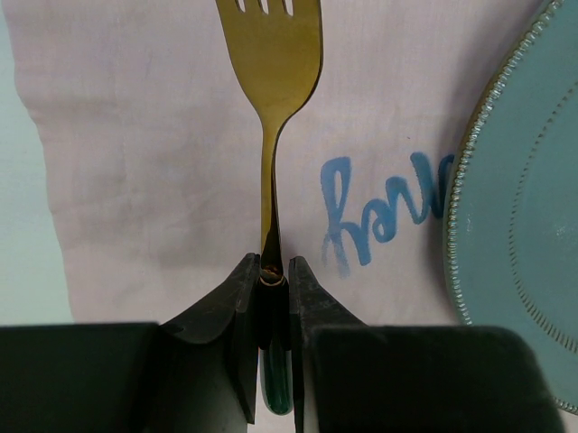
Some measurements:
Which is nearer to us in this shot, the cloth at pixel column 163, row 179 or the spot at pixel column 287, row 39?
the spot at pixel column 287, row 39
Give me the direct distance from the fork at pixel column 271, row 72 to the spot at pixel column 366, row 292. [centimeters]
~10.1 cm
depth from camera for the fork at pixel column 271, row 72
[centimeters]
~12.3 cm
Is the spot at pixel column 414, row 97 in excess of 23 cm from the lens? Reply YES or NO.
NO
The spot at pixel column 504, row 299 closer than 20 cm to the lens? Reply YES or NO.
YES
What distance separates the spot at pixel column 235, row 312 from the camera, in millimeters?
~85 mm
